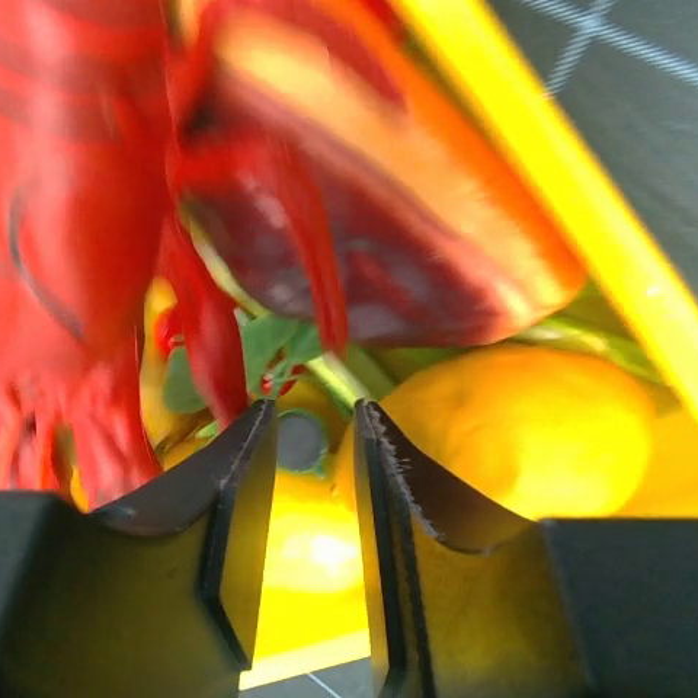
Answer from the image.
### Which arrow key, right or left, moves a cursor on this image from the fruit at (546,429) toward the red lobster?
left

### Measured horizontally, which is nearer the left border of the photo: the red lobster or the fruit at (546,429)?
the red lobster

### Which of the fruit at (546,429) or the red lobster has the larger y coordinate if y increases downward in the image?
the fruit

